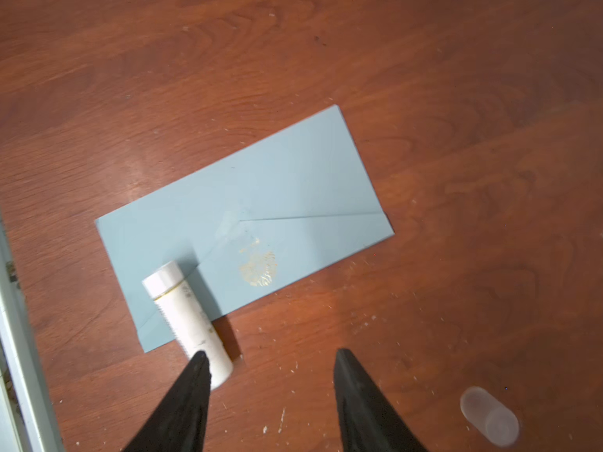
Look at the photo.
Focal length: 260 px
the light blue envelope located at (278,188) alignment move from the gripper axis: 0.8 centimetres right, 0.7 centimetres up
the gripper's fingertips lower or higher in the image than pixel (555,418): higher
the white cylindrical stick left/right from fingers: 6.3 centimetres left
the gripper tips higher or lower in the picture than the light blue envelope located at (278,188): lower
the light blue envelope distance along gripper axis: 14.4 centimetres
